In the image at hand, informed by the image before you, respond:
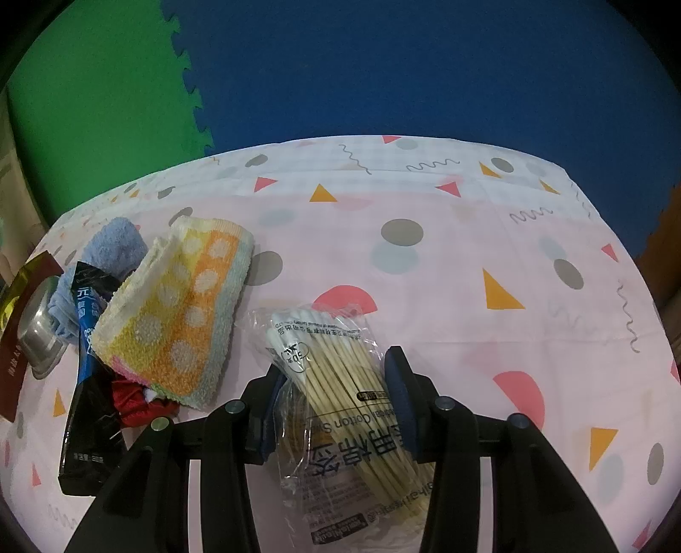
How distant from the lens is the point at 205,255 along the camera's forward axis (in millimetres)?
147

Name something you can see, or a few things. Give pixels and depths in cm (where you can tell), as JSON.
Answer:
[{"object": "pink patterned cloth", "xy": [468, 255], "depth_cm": 16.1}, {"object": "yellow-orange towel", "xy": [179, 306], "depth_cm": 11.3}, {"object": "dark blue-black packet", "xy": [90, 362]}]

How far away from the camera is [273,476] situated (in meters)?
0.090

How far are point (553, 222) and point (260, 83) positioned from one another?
39.1cm

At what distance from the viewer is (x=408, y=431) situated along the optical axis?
0.074 meters

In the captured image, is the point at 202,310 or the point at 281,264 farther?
the point at 281,264

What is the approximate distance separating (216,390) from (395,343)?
95 millimetres

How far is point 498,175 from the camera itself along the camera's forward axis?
0.769 ft

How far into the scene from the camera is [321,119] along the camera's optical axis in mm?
304

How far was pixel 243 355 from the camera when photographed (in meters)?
0.129

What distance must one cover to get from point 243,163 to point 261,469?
1.075ft

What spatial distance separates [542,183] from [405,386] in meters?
0.309

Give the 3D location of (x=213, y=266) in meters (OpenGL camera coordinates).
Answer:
(-0.075, 0.013, -0.143)

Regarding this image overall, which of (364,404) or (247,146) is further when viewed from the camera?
(247,146)

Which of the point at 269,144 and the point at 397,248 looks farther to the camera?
the point at 269,144

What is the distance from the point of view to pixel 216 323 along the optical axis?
0.123 meters

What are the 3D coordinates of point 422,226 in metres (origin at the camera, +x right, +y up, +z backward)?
(0.062, 0.046, -0.184)

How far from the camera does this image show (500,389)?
103 mm
